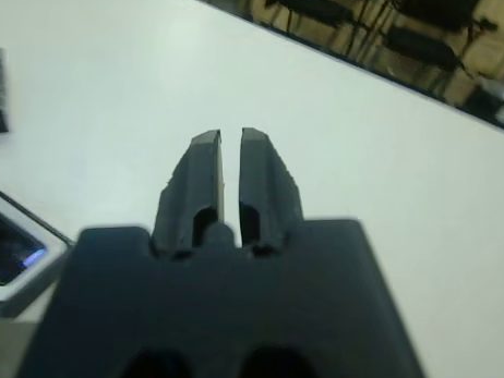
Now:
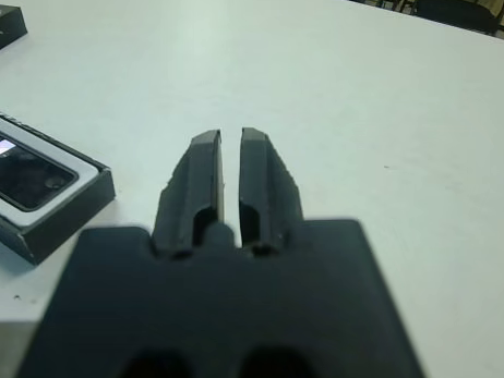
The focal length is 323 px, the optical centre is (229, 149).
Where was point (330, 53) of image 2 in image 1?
[287, 114]
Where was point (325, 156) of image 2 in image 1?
hidden
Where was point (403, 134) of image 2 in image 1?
[332, 207]
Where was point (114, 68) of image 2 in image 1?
[88, 117]
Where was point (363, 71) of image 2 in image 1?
[313, 136]
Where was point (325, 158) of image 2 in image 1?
hidden
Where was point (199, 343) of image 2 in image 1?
on the gripper
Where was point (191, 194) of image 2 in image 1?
on the gripper
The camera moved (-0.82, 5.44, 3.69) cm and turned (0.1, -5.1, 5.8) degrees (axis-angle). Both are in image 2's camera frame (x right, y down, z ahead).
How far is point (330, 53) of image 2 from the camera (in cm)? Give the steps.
Match in image 1: (287, 114)
Lens distortion: small
With the camera's turn undone = (287, 114) rotated by (-0.1, 5.1, -5.8) degrees = (313, 107)
Parallax in y = 107 - 53 = 54 px
Pixels from centre = 107 - 149 = -42 px
Depth = (focal length * move down - pixels from centre * move ahead) / parallax = (323 * 5.44 - (-42) * 3.69) / 54 = (1757.12 - (-154.98)) / 54 = 1912.1 / 54 = 35.4 cm
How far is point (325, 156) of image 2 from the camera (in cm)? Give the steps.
Match in image 1: hidden, so can't triangulate
Estimated depth ≈ 22.1 cm
